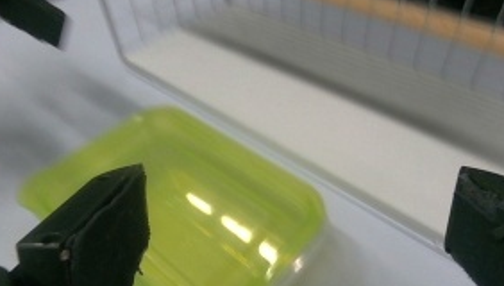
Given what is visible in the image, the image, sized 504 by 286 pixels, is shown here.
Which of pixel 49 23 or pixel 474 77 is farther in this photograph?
pixel 474 77

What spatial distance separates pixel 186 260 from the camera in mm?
238

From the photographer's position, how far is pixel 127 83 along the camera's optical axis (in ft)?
1.27

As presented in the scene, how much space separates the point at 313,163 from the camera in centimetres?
27.7

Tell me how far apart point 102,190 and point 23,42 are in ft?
1.52

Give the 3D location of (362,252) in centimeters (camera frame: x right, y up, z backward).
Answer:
(6.9, -6.9, -23.6)

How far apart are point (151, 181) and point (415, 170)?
0.19m

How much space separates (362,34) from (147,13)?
264 mm

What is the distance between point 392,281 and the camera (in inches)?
8.71

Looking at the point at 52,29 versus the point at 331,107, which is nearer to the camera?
the point at 52,29

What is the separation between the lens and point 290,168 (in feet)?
0.96

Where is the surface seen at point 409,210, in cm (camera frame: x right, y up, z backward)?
(10.0, -4.3, -24.1)

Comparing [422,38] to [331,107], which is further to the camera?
[422,38]

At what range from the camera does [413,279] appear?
0.22 m

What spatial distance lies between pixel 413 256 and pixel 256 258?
9.7cm

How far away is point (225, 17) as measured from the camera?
45.2 centimetres

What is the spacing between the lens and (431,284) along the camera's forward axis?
0.22m
